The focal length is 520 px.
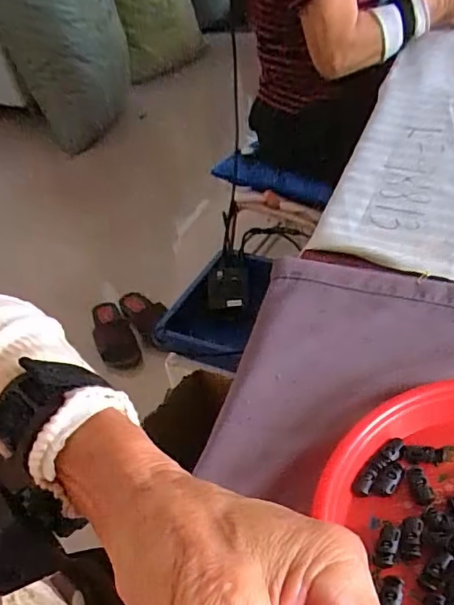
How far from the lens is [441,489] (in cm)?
33.1

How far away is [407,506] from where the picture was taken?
0.33 meters

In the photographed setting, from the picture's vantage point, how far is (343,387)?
0.42 metres

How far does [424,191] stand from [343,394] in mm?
329

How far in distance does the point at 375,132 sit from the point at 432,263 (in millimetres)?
276

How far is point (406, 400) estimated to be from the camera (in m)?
0.37

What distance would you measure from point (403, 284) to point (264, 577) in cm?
42.0

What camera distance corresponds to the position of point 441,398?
373 mm

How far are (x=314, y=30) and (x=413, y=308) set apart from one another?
2.040 ft

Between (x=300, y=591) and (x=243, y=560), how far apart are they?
0.062 feet

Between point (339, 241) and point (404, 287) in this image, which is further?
point (339, 241)

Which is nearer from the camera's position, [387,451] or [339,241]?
[387,451]

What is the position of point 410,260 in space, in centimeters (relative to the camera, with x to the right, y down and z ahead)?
(19.2, -3.7, 53.6)

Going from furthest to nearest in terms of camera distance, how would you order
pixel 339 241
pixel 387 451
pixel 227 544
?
pixel 339 241 > pixel 387 451 > pixel 227 544

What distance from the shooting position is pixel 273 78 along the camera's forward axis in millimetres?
1118

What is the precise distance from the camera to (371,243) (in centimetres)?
56.6

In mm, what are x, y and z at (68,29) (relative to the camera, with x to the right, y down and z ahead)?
(-446, -769, 1954)

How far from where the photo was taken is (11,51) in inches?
84.07

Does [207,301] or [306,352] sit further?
[207,301]

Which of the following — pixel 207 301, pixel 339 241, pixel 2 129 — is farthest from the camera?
pixel 2 129

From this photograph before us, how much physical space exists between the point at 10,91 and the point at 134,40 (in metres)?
0.56

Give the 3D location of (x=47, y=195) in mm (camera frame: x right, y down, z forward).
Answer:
(-591, -316, 2066)

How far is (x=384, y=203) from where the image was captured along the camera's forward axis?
24.57 inches
